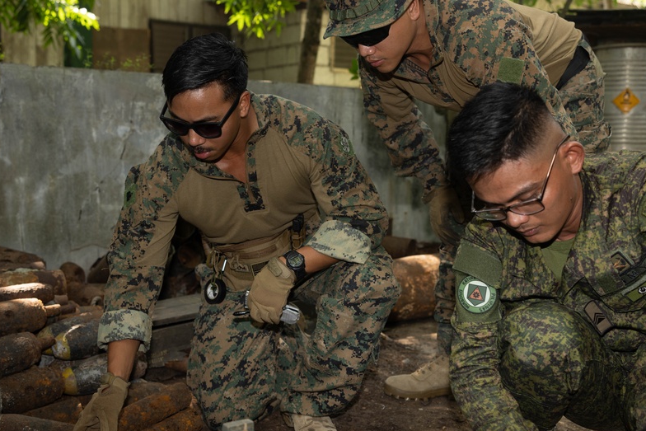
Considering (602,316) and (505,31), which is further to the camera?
(505,31)

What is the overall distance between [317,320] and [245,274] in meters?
0.40

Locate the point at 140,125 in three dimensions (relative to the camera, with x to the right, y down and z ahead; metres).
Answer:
(-1.21, -0.59, 4.99)

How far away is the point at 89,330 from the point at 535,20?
2.29 metres

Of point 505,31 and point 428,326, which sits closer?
point 505,31

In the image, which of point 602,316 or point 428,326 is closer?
point 602,316

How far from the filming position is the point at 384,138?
11.2 ft

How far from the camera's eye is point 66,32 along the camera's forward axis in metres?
6.97

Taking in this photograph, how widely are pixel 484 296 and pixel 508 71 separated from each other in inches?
35.1

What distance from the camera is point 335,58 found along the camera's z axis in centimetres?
1281

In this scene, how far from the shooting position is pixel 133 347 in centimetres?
262

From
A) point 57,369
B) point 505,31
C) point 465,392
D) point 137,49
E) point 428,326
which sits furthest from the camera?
point 137,49

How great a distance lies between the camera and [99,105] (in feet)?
16.0

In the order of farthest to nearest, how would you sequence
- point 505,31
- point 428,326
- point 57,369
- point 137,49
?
point 137,49 > point 428,326 > point 57,369 > point 505,31

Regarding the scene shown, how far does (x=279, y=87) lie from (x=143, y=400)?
322 centimetres

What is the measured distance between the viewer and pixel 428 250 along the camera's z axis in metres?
5.42

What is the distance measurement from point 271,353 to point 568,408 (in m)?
1.32

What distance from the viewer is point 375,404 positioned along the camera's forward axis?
322 cm

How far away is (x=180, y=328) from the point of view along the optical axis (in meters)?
3.61

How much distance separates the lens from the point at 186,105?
2595 millimetres

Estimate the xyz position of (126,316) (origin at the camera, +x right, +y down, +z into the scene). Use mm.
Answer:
(-681, 348, 2623)

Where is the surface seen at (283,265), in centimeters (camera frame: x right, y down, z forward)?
(-14, 18, 274)

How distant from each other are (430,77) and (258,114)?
2.28ft
